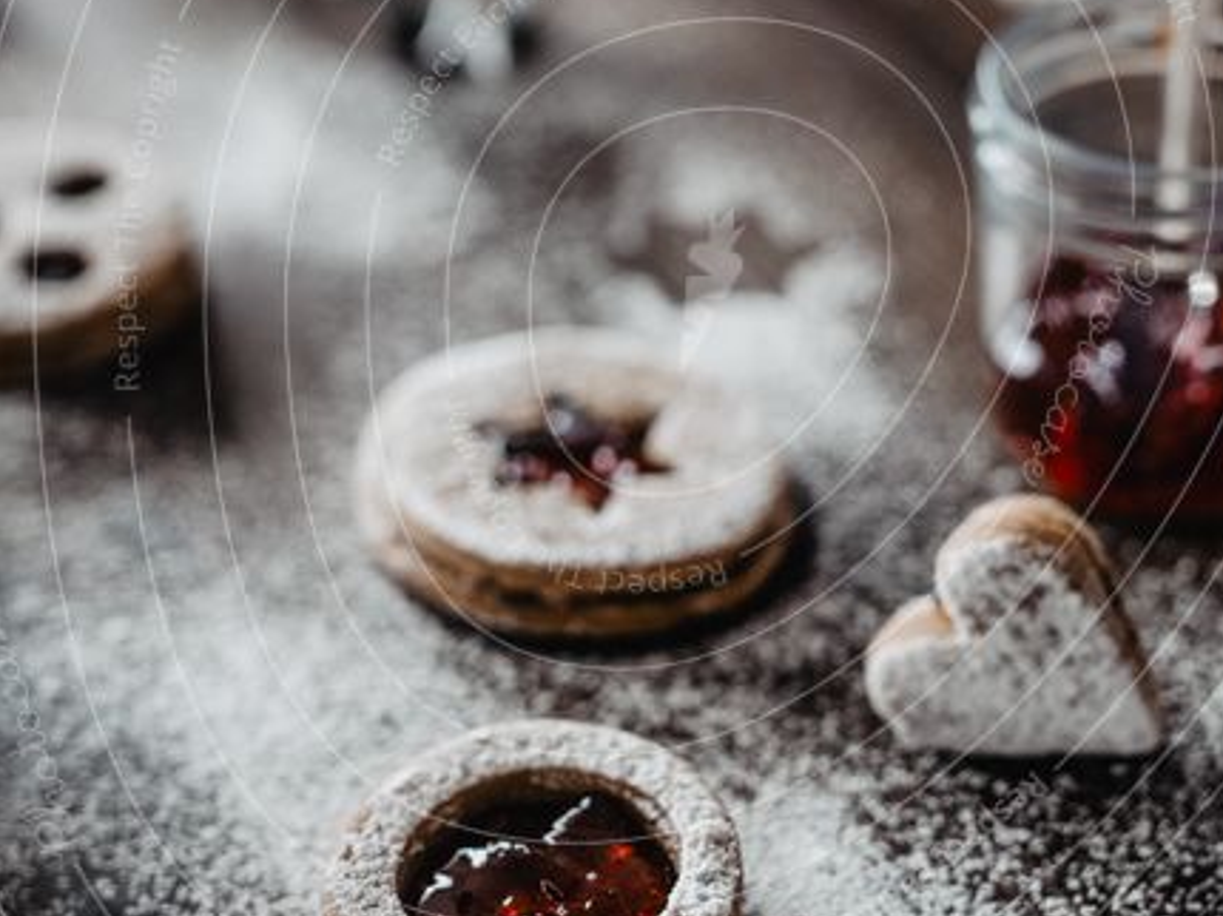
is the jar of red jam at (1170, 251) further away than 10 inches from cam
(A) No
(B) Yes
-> (B) Yes
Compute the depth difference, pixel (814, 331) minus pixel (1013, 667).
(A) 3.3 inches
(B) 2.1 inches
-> (A) 3.3 inches
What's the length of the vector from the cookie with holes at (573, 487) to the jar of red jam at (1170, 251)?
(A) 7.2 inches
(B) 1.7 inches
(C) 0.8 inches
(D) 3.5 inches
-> (D) 3.5 inches
